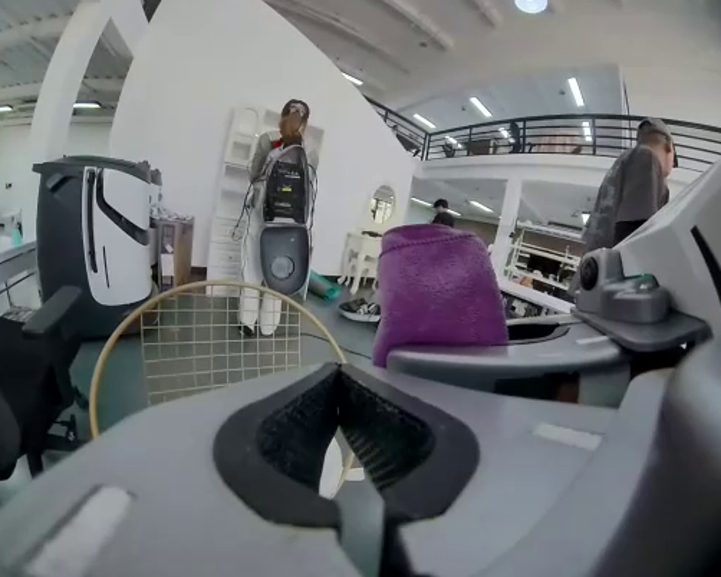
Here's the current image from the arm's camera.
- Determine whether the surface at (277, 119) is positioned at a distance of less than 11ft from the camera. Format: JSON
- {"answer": true}
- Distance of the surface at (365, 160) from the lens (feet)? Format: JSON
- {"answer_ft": 8.4}
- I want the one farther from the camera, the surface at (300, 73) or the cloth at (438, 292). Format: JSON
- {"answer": "surface at (300, 73)"}
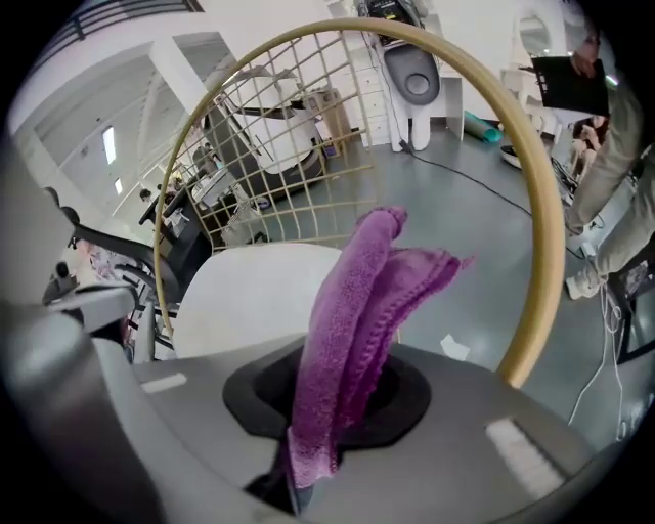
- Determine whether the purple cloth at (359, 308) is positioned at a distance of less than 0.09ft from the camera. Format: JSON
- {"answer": false}
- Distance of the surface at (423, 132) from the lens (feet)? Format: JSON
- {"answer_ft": 3.1}
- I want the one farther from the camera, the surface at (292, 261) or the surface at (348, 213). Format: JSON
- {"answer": "surface at (348, 213)"}
